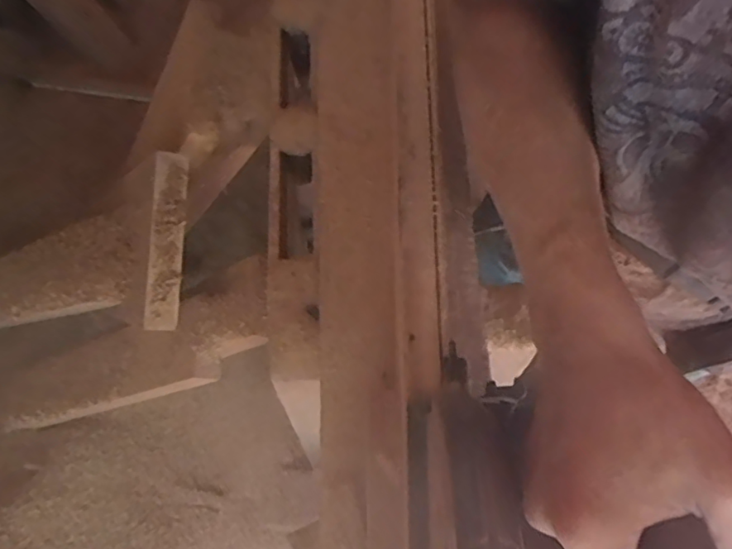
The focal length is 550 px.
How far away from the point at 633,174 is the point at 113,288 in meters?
0.57

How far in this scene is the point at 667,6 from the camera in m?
0.21

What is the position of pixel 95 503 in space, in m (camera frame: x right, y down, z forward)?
(-0.470, 0.399, 0.952)

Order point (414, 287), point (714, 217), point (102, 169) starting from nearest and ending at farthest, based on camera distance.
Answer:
point (714, 217)
point (414, 287)
point (102, 169)

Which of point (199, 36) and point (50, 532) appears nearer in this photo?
point (199, 36)

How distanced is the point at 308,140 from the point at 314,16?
0.599 ft

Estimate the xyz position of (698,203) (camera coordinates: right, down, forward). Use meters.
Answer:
(0.171, -0.036, 0.281)

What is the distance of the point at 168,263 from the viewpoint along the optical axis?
597mm

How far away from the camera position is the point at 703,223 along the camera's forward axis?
283 millimetres

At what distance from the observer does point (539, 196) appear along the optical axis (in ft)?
0.93

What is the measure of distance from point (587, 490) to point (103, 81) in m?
1.48

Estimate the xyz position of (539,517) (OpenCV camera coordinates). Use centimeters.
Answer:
(8.1, 11.3, 25.4)

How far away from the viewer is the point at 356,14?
62.6cm

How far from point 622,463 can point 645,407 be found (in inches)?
1.02

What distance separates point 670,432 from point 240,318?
48.8 centimetres

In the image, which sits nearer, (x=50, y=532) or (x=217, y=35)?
(x=217, y=35)

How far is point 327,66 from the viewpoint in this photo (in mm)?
610

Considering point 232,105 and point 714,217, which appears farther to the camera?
point 232,105

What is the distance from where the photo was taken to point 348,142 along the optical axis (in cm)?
58.2

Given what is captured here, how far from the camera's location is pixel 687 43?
218mm

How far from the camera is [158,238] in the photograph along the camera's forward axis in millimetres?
590

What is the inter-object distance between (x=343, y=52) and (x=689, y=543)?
55.1 centimetres

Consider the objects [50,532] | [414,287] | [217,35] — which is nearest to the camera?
[414,287]
